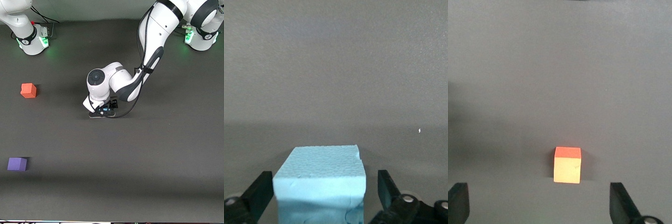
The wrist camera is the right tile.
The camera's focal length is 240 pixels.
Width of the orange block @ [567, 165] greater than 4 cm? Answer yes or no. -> Yes.
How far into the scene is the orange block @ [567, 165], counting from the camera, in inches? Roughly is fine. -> About 22 in.
